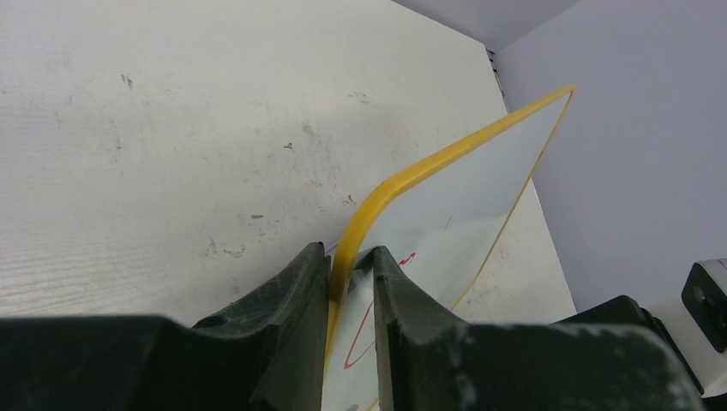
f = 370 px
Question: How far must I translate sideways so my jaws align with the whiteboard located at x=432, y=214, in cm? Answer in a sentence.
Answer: The lateral move that lines the hand up with the whiteboard located at x=432, y=214 is 4.0 centimeters right.

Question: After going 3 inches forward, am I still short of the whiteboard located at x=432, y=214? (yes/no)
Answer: No

